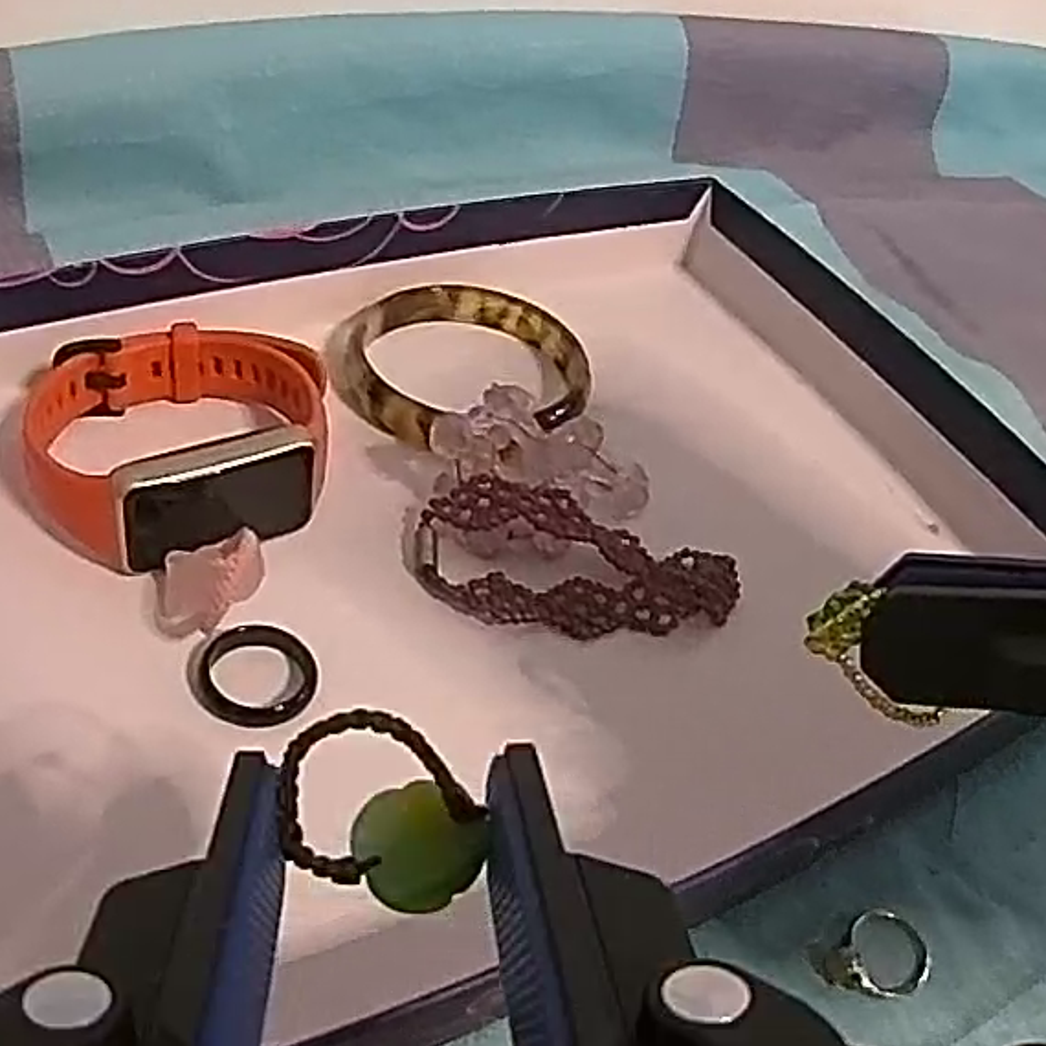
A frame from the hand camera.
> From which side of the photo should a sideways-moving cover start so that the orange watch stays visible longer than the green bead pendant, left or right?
right
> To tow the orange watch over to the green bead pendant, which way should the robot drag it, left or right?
right
